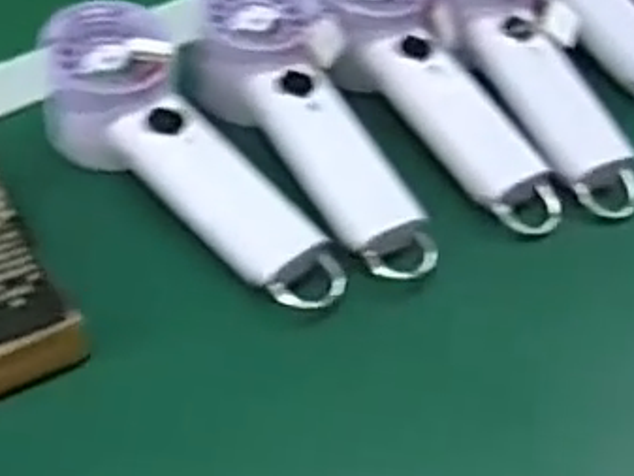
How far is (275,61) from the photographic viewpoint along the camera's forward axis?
1.941ft

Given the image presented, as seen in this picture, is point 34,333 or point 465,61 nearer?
point 34,333

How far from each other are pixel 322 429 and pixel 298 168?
0.133 m

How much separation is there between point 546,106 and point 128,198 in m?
0.227

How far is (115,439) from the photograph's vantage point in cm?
54.5

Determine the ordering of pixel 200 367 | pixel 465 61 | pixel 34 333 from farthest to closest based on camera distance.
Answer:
1. pixel 465 61
2. pixel 200 367
3. pixel 34 333

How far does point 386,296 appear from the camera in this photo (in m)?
0.546

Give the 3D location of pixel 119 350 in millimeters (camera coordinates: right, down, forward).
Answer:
(-95, 55, 534)

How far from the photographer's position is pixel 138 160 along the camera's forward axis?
1.836ft

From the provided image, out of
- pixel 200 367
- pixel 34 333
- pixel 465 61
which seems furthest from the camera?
pixel 465 61

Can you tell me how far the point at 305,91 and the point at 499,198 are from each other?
11.5cm

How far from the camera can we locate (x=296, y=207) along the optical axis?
1.774ft

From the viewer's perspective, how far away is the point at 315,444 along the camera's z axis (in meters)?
0.557

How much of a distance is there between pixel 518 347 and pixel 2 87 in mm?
319

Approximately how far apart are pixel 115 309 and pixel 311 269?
9.5 cm

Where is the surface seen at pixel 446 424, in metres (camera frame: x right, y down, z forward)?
(0.067, 0.097, 0.563)

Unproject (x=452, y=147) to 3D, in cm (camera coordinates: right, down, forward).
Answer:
(7.1, -4.7, 58.1)

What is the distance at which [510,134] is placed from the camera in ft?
1.911

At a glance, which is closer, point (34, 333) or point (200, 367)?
point (34, 333)

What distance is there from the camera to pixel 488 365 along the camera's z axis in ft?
1.863

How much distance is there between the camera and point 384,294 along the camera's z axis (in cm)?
54.5

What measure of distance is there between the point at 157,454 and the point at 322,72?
0.708ft
